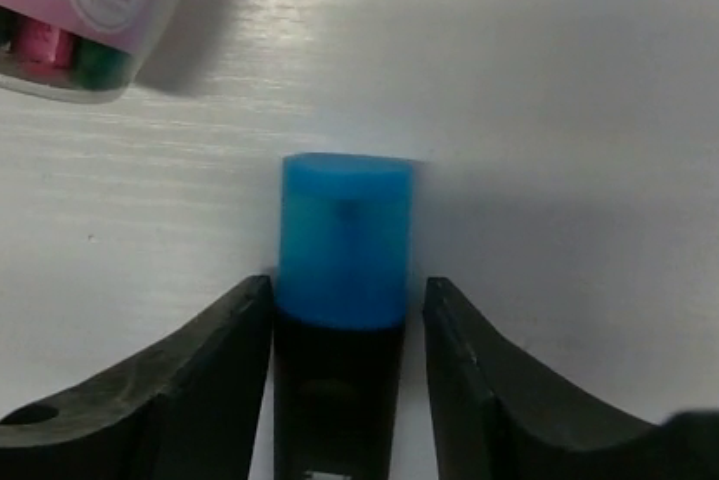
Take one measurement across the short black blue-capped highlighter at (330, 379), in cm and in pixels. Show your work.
Actual size ≈ 2.5 cm
Edge pixels: (277, 377), (398, 383)
Size in pixels = sqrt((398 - 277)^2 + (383 - 377)^2) = 121 px
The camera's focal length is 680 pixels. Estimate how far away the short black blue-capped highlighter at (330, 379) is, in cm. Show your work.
Depth = focal length * actual size / size in pixels = 680 * 2.5 / 121 = 14.0 cm
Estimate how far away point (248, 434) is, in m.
0.125
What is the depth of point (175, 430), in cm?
8.1
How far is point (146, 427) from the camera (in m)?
0.074
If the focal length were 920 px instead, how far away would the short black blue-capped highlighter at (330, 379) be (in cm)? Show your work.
Depth = focal length * actual size / size in pixels = 920 * 2.5 / 121 = 19.0 cm
